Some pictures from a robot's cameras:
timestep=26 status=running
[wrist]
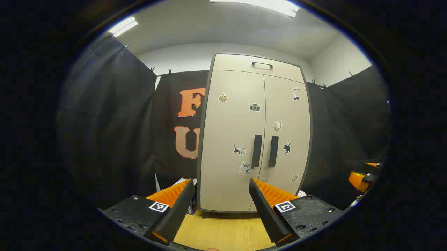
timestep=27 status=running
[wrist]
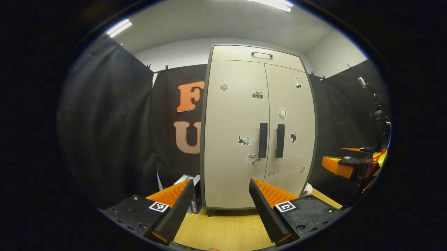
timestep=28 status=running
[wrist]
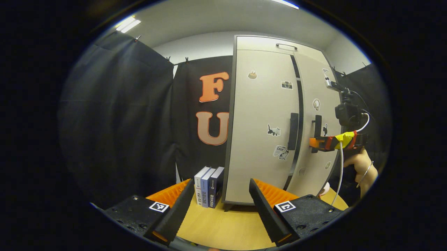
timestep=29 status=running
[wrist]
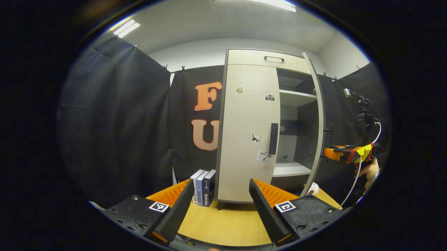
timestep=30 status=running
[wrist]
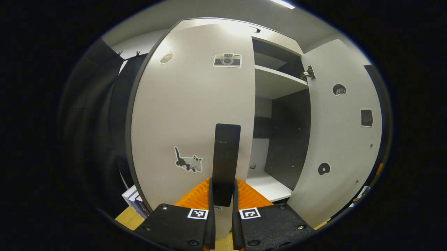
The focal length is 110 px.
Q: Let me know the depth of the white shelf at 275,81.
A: about 31.1 centimetres
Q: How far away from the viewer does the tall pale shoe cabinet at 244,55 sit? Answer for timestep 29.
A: about 48.9 centimetres
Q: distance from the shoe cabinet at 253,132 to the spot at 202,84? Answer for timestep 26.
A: about 80.4 centimetres
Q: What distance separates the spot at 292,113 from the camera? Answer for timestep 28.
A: about 32.4 centimetres
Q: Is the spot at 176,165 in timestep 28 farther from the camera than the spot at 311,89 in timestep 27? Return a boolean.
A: true
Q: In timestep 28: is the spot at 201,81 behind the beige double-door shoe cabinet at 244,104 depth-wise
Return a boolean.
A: true
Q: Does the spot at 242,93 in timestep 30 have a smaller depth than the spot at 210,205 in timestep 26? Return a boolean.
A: true
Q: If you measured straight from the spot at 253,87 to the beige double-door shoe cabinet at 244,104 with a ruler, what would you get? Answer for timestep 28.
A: about 8.6 centimetres
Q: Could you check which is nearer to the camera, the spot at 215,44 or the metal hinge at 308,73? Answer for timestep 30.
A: the spot at 215,44
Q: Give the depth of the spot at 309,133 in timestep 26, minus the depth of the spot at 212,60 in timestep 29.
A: -66.7 centimetres
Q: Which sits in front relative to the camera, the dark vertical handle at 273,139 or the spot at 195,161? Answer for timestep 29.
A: the dark vertical handle at 273,139
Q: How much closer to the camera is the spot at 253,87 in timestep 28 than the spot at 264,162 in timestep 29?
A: 6.3 centimetres
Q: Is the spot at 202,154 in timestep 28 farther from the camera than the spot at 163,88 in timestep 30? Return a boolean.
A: true
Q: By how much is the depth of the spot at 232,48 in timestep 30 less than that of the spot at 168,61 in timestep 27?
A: 80.9 centimetres
